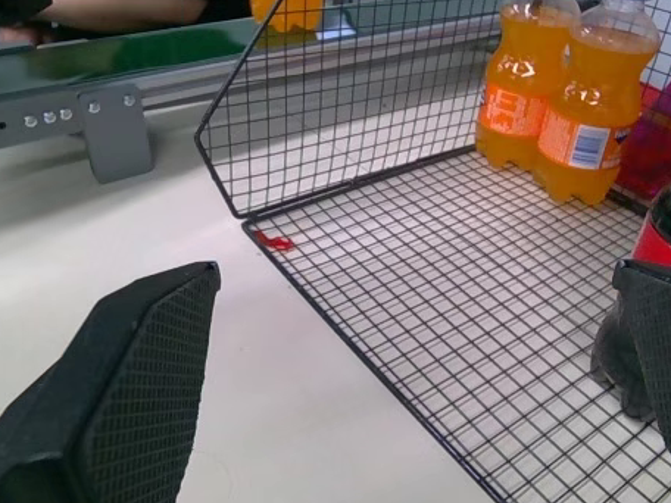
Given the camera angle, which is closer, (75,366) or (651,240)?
(75,366)

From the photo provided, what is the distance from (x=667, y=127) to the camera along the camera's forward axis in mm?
430

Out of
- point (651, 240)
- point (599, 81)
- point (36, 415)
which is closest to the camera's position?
point (36, 415)

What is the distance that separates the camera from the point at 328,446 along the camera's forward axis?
0.917ft

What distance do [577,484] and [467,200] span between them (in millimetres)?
238

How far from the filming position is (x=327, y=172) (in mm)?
465

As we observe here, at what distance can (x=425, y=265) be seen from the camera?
39.1 centimetres

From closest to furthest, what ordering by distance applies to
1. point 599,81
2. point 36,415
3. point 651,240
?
1. point 36,415
2. point 651,240
3. point 599,81

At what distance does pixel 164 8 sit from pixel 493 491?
80.5cm

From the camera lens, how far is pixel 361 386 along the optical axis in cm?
30.9

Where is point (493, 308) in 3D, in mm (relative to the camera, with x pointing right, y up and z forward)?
(99, -36, 360)

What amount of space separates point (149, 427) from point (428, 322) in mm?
288

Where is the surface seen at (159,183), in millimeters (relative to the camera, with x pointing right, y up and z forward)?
(-136, 53, 455)

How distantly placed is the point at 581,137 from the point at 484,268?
0.12 meters

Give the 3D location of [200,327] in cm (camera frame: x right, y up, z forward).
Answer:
(-2.1, -1.2, 9.2)

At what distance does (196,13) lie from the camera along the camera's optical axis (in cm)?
85.9

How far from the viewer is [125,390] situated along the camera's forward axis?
0.221ft

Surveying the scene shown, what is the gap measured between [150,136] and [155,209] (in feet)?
0.34

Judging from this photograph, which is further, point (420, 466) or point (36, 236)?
point (36, 236)

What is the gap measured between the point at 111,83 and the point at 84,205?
9.2 cm

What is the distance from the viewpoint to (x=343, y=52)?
20.53 inches

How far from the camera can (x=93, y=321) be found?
0.244ft
